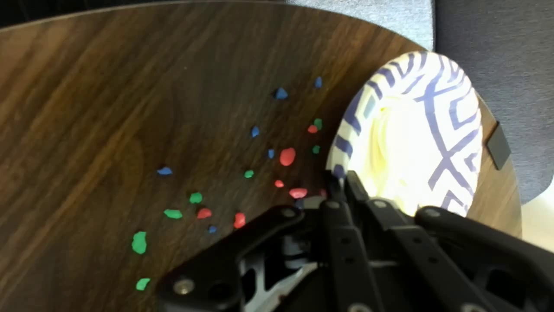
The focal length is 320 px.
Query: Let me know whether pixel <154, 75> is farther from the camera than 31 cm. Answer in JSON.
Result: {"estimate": false}
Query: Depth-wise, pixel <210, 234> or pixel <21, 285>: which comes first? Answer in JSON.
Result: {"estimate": "pixel <21, 285>"}
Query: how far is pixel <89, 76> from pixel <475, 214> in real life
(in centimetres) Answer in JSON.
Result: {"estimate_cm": 35.1}
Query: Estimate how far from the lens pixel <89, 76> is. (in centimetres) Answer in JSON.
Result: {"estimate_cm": 13.2}
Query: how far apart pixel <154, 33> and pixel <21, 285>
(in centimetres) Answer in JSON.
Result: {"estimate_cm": 12.4}
